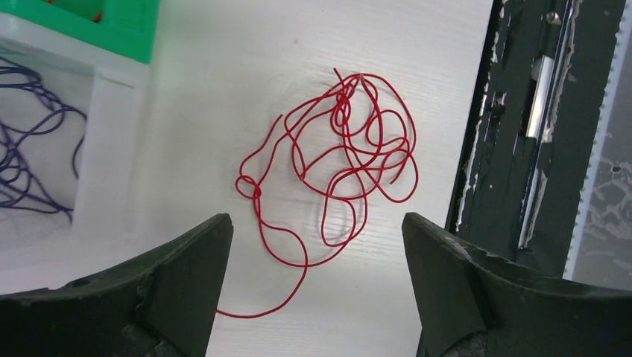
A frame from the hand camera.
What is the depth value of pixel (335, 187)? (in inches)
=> 10.0 inches
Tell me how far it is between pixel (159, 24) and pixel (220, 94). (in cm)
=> 6.2 centimetres
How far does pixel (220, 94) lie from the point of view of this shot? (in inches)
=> 9.2 inches
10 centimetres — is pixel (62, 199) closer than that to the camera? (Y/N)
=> N
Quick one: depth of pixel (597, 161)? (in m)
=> 0.288 metres
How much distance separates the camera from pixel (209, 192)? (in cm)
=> 23.8 centimetres
